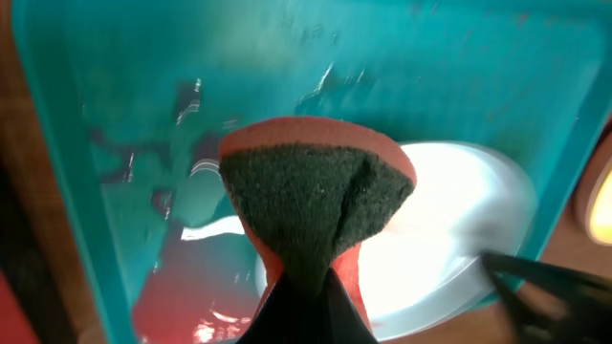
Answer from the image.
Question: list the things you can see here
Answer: teal tray, white dish, dark and reddish cloth-like item, black gripper

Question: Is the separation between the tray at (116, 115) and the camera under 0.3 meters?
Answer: yes

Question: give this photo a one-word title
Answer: tray

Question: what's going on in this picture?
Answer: a gripper holds a dark and reddish-brown cloth-like thing over a teal tray that has a white round dish in it.

